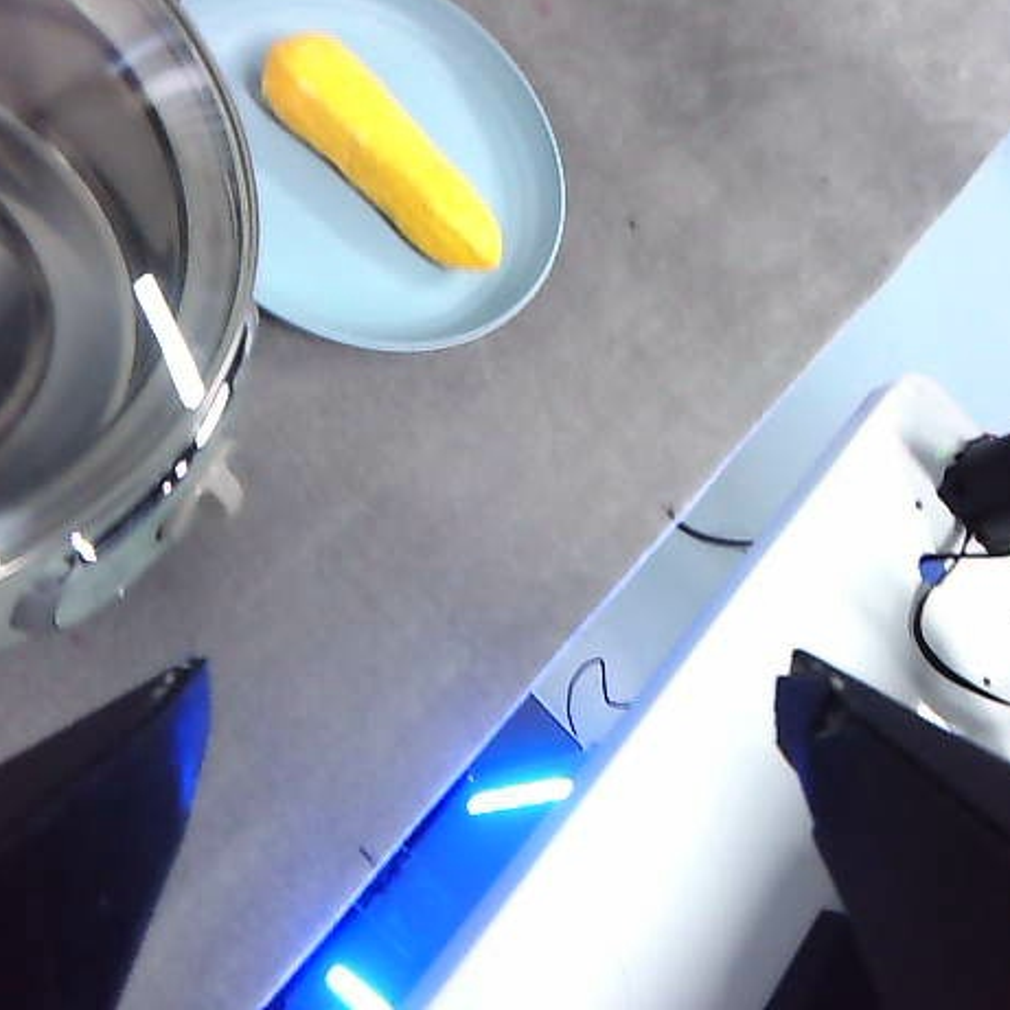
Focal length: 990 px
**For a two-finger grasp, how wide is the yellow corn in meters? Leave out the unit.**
0.039

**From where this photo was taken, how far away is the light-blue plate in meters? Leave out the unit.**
0.485

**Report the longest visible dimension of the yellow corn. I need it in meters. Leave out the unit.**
0.135

